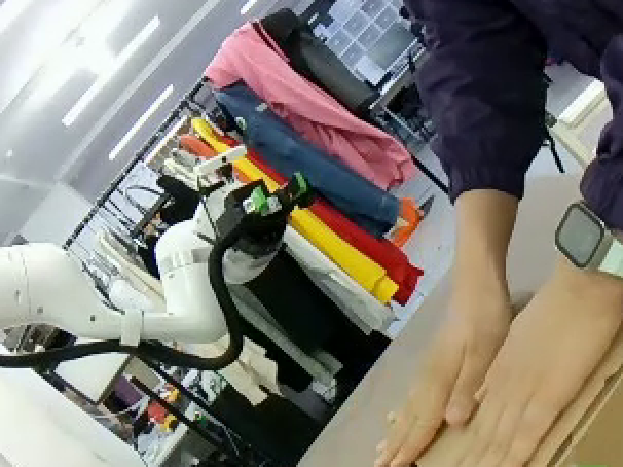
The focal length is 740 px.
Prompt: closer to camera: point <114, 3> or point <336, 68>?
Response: point <336, 68>

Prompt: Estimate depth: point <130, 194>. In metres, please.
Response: 2.25

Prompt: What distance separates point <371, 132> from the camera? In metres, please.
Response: 2.25

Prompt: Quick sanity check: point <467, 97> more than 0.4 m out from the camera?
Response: Yep

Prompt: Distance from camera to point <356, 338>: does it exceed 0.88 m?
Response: Yep

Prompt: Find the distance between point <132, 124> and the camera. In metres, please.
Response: 7.03

